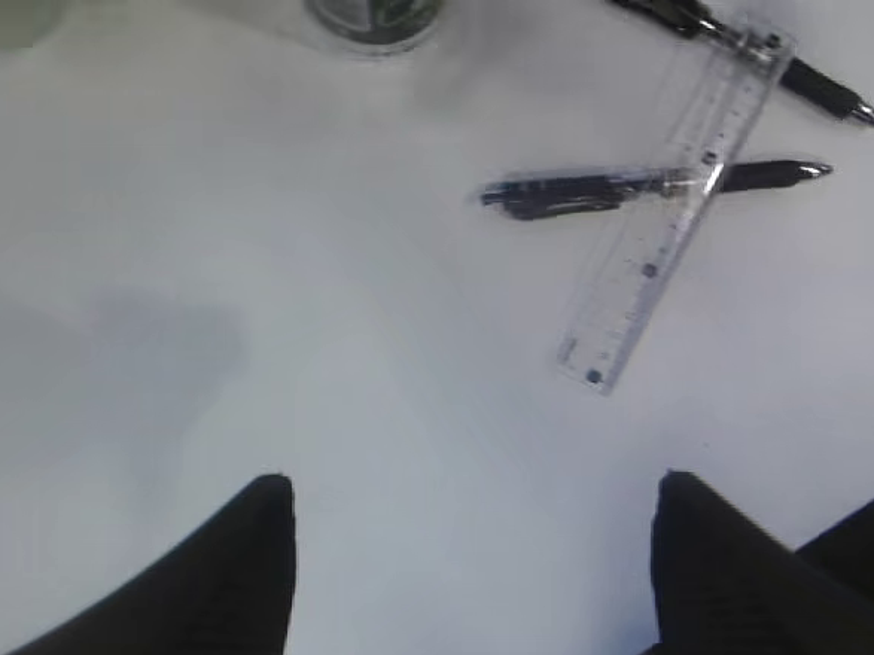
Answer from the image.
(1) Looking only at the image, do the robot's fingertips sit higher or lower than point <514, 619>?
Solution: higher
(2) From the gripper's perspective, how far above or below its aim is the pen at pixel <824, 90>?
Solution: 5.7 centimetres up
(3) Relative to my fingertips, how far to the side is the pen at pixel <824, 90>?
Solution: 14.6 centimetres right
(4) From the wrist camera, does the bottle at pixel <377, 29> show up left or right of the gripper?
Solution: left
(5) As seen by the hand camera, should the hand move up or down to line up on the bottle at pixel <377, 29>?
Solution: up
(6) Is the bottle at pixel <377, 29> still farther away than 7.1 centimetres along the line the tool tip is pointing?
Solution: yes
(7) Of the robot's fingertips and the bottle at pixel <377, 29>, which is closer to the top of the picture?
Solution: the bottle at pixel <377, 29>
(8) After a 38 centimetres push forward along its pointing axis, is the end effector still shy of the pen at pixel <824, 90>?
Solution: no
